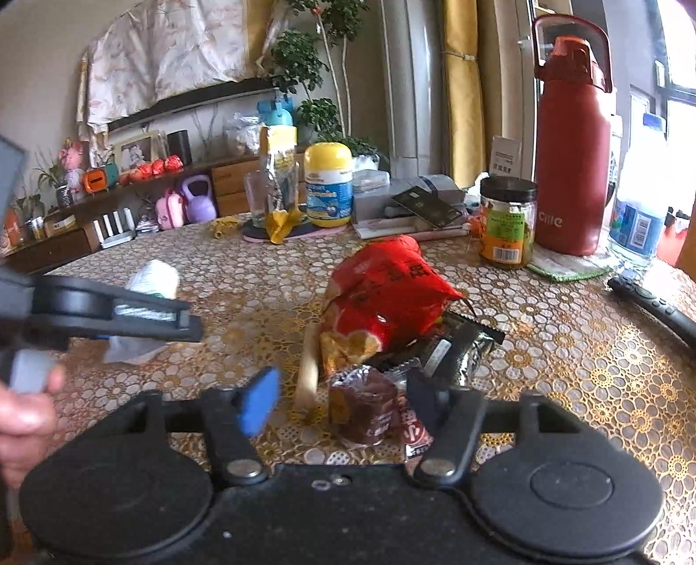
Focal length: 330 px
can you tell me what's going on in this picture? a gripper is close to some wrapped snacks on a table with a patterned cover, with containers, a big red flask and a plant further back.
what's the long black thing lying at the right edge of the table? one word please remote
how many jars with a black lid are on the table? just one
From the camera's point of view, which is nearer: the soft brown snack at (365, 408) or the surface at (305, 271)? Answer in a sentence. It looks like the soft brown snack at (365, 408) is nearer.
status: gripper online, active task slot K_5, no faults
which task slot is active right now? the active task slot is K_5.
